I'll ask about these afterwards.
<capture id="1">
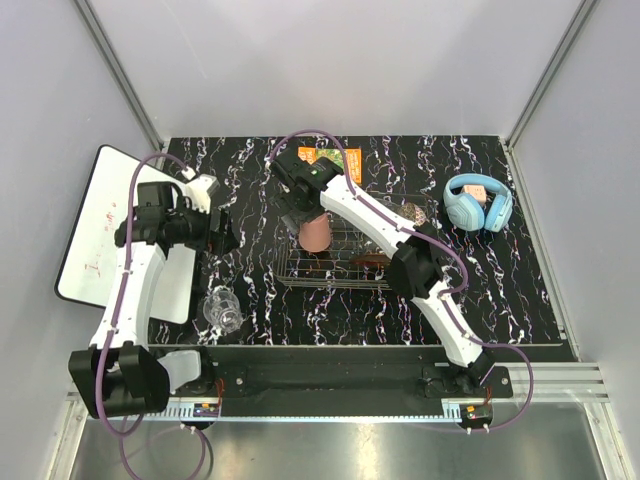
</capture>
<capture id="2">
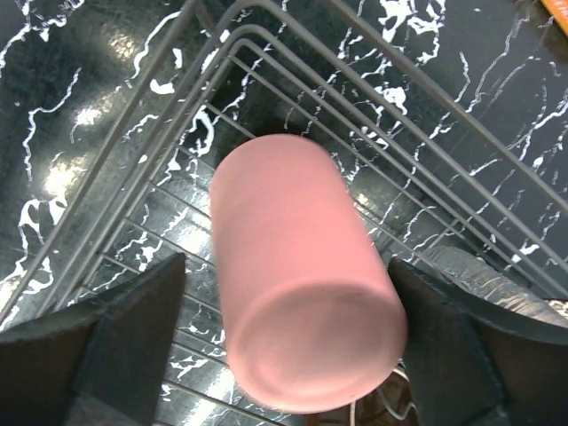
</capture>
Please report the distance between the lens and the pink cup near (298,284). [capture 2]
The pink cup near (298,284) sits about 4.1 in away.
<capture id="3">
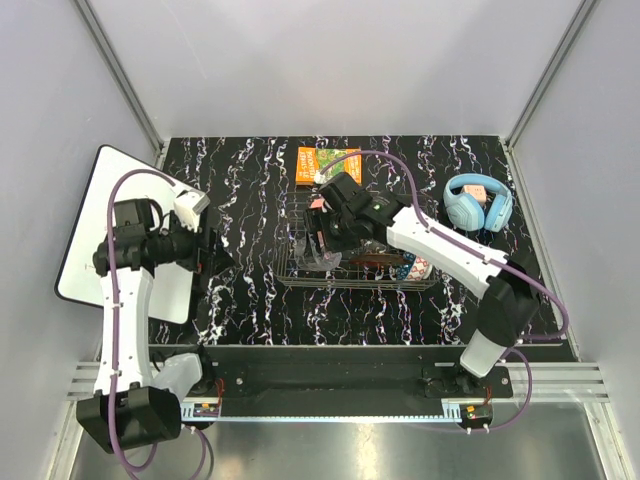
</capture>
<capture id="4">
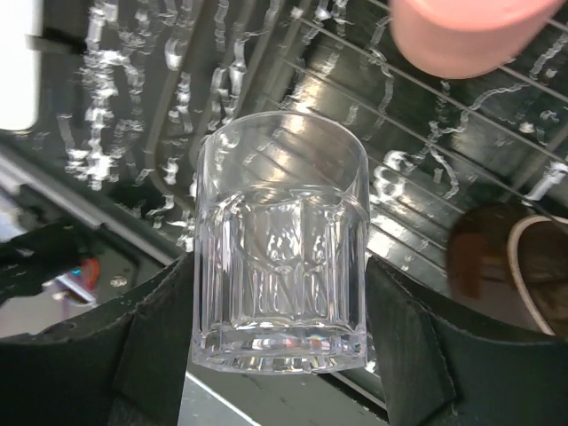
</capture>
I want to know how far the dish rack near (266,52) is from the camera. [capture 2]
8.5 in from the camera.
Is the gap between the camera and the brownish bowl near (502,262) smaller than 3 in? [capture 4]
Nope
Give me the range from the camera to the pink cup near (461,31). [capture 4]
Around 4.5 in.
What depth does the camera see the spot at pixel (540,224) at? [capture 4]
Maybe 7.9 in.
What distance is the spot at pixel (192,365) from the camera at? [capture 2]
Maybe 12.1 in.
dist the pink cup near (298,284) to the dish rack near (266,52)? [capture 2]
roughly 6.5 in
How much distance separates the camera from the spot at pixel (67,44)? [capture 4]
The depth is 13.6 in.
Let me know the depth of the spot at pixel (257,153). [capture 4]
4.9 in or so.
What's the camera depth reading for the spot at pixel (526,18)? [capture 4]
Approximately 4.2 in.
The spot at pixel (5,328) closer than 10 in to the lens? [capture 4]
Nope
